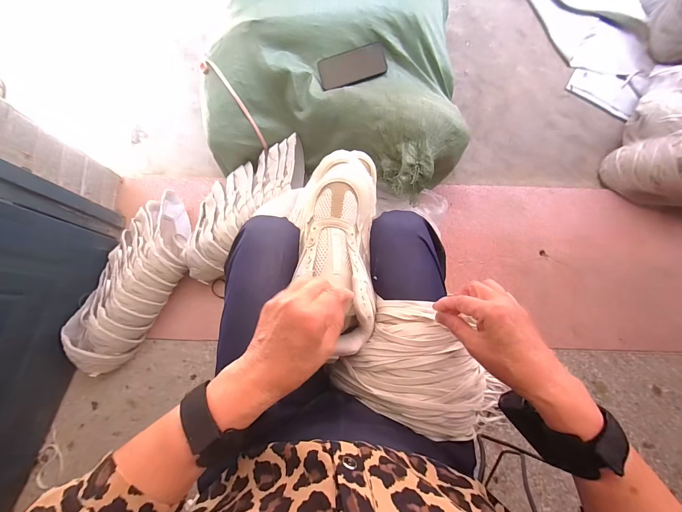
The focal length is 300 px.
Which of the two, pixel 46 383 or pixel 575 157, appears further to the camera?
pixel 575 157

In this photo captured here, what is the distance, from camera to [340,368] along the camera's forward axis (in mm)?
403

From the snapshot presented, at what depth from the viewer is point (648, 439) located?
32.19 inches

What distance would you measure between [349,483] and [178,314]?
2.492ft

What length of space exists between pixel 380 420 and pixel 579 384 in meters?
0.202

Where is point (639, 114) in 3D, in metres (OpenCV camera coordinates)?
(0.921, -0.434, 0.914)

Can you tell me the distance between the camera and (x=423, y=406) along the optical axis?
341 mm

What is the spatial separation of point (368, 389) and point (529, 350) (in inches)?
7.19

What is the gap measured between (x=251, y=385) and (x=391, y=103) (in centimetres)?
62.4

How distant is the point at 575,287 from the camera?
894mm

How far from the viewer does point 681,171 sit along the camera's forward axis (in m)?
0.832

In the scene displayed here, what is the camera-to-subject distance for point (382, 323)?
38.1 centimetres

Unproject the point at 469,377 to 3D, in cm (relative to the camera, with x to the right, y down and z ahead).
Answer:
(15.3, 14.4, 35.3)

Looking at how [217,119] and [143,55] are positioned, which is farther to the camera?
[143,55]

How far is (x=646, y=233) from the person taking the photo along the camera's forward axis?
0.932 m

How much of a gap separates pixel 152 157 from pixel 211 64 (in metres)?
0.374

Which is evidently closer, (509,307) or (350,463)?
(350,463)

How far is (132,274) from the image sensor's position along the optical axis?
0.713 m

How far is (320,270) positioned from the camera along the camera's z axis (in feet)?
1.147

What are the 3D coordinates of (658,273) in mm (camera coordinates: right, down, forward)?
(982, 56, 918)

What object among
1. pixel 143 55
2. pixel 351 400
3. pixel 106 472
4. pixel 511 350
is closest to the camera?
pixel 106 472

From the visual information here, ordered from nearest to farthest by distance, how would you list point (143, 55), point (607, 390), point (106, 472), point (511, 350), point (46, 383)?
1. point (106, 472)
2. point (511, 350)
3. point (46, 383)
4. point (607, 390)
5. point (143, 55)

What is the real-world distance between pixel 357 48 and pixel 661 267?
1113mm
